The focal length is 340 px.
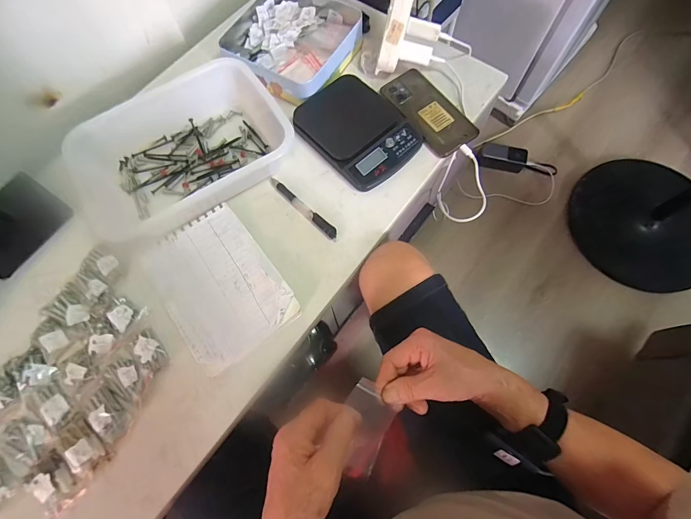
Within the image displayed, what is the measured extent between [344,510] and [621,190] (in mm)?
1054

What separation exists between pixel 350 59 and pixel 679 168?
1061 millimetres

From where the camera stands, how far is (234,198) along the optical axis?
1.638 ft

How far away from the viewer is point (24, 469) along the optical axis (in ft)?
1.264

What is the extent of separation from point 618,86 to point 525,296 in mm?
716

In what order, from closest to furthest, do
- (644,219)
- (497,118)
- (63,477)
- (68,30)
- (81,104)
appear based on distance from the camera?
(63,477) → (68,30) → (81,104) → (644,219) → (497,118)

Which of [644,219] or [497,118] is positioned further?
[497,118]

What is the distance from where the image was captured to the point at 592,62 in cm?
118.8

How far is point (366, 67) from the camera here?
22.96 inches

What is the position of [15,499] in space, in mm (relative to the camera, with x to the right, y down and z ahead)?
(-362, 264, 374)

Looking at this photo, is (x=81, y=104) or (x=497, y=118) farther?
(x=497, y=118)

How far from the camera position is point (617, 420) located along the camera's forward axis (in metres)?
0.620

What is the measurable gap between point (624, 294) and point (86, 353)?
111.5cm

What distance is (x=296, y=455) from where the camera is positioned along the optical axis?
0.294m

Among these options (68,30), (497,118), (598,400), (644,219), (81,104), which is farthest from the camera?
(497,118)

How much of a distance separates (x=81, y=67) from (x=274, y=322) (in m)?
0.521

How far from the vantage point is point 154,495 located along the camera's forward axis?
1.268 ft

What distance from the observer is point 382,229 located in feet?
1.621

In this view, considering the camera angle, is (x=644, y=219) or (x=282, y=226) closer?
(x=282, y=226)

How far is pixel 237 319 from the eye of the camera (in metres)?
0.445

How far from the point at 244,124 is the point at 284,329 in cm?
34.4

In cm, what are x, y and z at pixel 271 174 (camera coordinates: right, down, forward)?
(-11.2, -12.9, 51.4)

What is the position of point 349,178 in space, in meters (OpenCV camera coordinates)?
(0.005, -0.121, 0.512)
